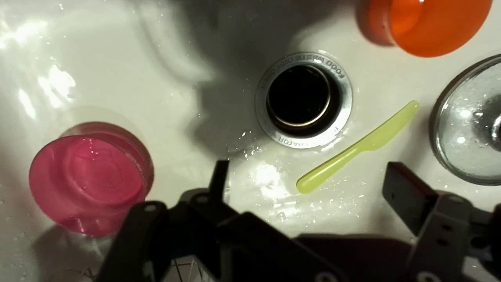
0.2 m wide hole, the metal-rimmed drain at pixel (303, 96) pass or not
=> Yes.
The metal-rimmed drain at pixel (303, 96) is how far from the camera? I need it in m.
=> 0.339 m.
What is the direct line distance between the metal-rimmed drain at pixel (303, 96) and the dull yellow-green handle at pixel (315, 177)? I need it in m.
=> 0.104 m.
